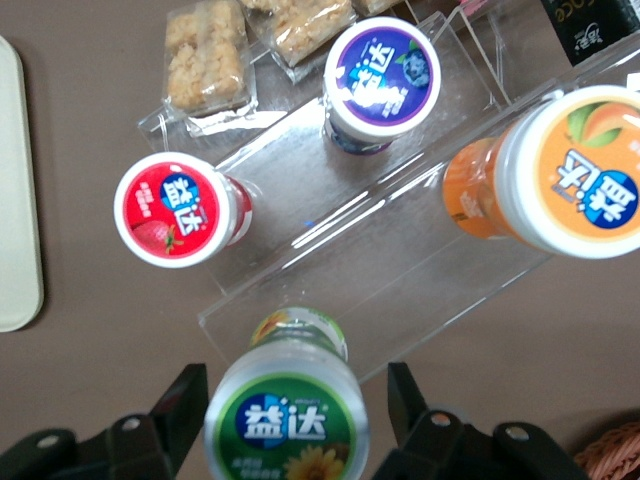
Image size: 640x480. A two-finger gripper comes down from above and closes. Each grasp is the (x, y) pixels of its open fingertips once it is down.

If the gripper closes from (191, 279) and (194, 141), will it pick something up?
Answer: Yes

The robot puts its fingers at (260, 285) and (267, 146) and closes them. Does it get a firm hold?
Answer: No

